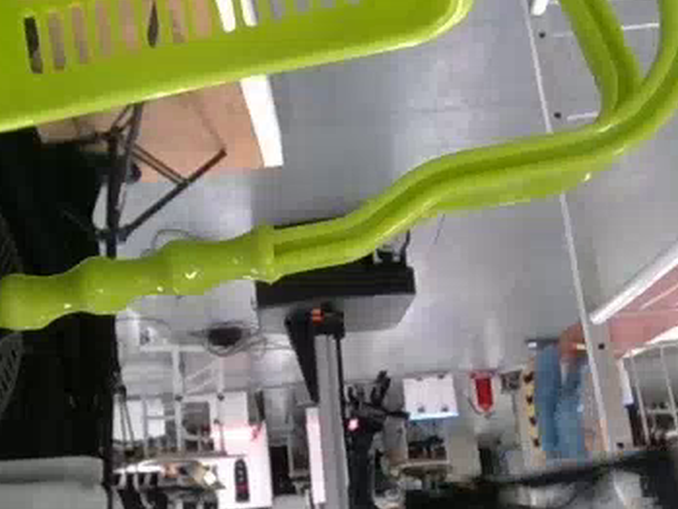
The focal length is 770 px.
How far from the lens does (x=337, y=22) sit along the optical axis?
38.4cm

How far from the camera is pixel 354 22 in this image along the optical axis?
38.1 centimetres

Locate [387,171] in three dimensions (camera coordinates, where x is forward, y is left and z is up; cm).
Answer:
(289.5, -17.5, 30.3)

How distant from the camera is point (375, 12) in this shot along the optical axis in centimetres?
37.7

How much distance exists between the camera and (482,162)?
7.77 inches

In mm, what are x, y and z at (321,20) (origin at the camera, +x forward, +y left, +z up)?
(385, 9, 114)

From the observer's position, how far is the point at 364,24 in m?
0.378

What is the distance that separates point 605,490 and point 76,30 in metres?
0.362

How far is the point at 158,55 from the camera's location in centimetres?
39.9

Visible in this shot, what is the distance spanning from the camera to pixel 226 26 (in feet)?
1.402

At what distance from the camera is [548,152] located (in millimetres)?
189

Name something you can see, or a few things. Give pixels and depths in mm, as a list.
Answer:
- light green slotted plastic basket (214,51): 394 mm
